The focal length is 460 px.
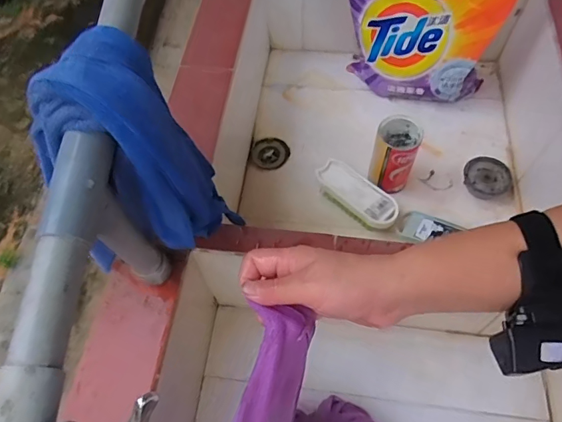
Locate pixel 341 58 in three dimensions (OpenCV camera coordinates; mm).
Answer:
(122, -307, 922)

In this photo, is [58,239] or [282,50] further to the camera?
[282,50]

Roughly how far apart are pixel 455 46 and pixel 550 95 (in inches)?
6.53

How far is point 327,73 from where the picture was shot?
936mm

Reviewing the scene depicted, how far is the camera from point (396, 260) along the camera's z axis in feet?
1.066

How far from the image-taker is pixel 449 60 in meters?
0.761

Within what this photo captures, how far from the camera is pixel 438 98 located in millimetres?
811

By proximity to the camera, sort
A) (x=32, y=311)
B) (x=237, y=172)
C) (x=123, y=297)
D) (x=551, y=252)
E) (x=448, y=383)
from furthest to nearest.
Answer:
(x=237, y=172), (x=448, y=383), (x=123, y=297), (x=551, y=252), (x=32, y=311)

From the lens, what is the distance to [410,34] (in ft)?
2.485

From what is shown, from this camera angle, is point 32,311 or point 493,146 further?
point 493,146

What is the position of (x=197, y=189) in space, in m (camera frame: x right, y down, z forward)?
(-0.080, -0.021, 0.440)

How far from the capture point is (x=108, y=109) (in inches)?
12.96

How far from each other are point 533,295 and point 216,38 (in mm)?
565

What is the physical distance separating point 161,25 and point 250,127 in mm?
1384

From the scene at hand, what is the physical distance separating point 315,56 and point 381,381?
0.631 metres

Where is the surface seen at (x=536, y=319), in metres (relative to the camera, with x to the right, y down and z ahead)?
(0.178, 0.076, 0.317)

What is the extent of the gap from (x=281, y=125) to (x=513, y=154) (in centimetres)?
39.9

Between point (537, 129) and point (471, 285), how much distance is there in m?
0.527

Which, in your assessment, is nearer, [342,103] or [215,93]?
[215,93]

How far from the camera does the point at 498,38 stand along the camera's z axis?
0.852m

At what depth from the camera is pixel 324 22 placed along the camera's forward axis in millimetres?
873

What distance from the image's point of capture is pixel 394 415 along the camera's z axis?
0.589m

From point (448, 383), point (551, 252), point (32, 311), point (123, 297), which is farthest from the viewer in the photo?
point (448, 383)
